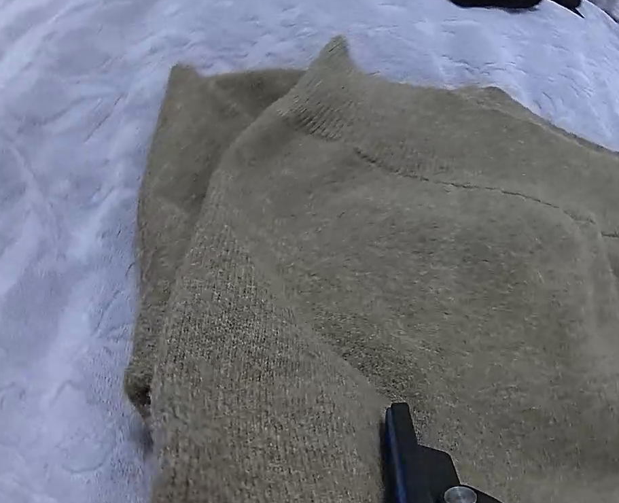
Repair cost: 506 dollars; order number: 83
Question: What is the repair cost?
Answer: The repair cost is 506 dollars.

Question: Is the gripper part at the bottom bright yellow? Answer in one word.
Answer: No

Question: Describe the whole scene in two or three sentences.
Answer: An olive-brown knit garment is spread over a soft, pale bluish-white fabric with a textured pile. A dark gripper part with a round metallic fastener reaches in from the bottom edge. Something black is partly visible at the top right.

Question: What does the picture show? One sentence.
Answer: A knit garment lies on a pale, fuzzy surface, with part of a black gripper at the bottom edge.

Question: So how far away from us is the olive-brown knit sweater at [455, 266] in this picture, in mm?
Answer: 165

